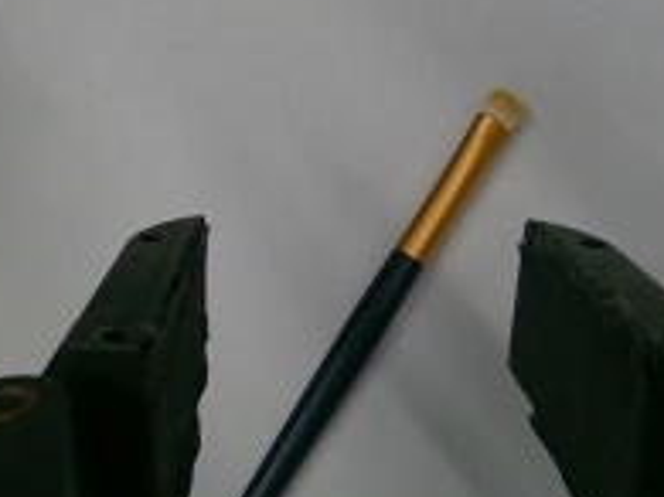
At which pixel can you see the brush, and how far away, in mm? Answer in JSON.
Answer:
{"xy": [369, 321], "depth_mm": 162}

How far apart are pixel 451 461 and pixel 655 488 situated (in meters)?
0.083

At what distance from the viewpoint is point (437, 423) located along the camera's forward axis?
15.9 cm

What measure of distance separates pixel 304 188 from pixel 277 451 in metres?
0.060

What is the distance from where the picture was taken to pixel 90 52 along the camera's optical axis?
0.638 feet

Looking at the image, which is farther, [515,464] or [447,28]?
[447,28]

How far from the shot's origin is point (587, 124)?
0.170 metres

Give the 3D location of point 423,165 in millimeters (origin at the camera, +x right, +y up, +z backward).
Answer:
(21, 20, -174)

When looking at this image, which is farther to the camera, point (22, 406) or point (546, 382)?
point (546, 382)

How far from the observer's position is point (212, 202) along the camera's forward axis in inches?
7.05

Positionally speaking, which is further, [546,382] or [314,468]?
[314,468]

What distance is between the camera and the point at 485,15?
0.181 meters

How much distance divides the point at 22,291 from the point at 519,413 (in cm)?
12.0

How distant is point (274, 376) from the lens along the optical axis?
166 millimetres

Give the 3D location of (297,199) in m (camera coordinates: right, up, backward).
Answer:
(-0.008, 0.012, -0.176)

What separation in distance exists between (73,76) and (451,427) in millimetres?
131

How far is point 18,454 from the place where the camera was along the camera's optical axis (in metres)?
0.061

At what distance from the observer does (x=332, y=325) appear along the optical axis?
167 mm
